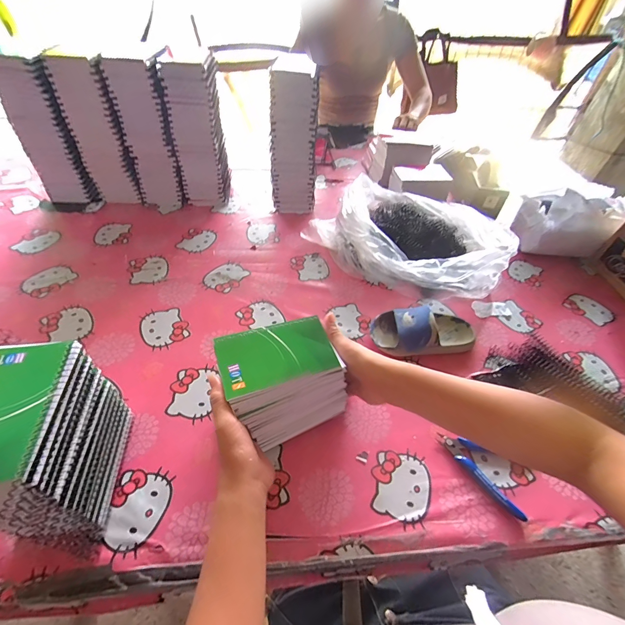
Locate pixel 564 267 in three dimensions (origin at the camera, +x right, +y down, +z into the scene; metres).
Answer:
(0.561, -0.101, 0.722)

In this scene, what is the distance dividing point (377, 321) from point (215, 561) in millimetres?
399

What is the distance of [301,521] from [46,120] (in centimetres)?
85.2

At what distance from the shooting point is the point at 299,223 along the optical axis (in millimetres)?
775

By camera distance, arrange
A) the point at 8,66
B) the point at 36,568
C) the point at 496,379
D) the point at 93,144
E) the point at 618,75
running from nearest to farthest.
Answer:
the point at 36,568
the point at 496,379
the point at 8,66
the point at 93,144
the point at 618,75

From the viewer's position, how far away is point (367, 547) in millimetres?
361

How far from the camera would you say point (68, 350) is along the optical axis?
324 mm

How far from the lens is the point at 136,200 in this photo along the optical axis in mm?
781

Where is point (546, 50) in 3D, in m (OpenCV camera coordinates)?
(1.234, -1.385, 1.712)

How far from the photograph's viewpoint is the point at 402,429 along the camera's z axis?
0.456 metres

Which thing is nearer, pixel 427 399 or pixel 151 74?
pixel 427 399

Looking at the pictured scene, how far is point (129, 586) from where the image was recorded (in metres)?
0.329

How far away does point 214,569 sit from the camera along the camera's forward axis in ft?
0.907

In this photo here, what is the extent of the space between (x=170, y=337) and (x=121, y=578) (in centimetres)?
31.1

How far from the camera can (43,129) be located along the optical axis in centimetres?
65.4

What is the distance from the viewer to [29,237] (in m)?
0.684

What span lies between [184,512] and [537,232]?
83.1 centimetres

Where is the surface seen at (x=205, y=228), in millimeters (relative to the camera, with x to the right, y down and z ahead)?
(-247, -194, 747)

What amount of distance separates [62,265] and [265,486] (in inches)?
23.68

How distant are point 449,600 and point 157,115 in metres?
0.970

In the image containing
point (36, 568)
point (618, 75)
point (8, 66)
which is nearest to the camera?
point (36, 568)

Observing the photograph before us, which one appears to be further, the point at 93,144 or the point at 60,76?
the point at 93,144

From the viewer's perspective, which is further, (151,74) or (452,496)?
(151,74)
